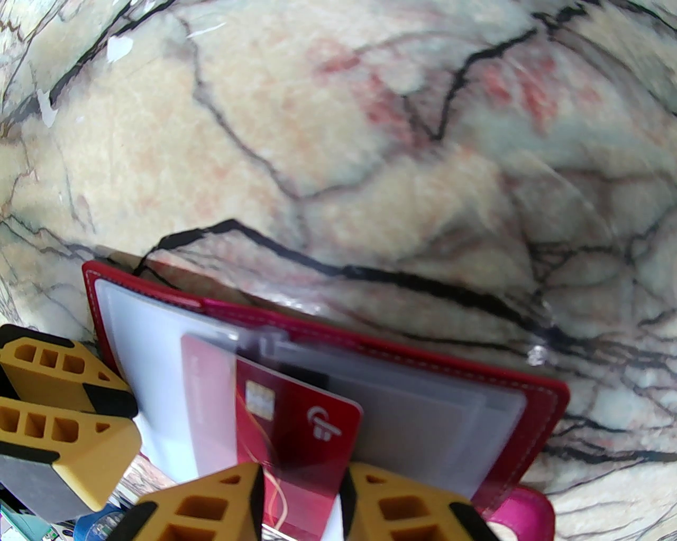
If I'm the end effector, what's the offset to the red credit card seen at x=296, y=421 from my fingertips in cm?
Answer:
0.4cm left / 1.2cm up / 0.1cm forward
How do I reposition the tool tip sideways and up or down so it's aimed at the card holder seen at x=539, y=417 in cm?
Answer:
5.6cm right / 2.2cm up
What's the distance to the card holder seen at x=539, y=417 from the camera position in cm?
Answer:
6.7cm
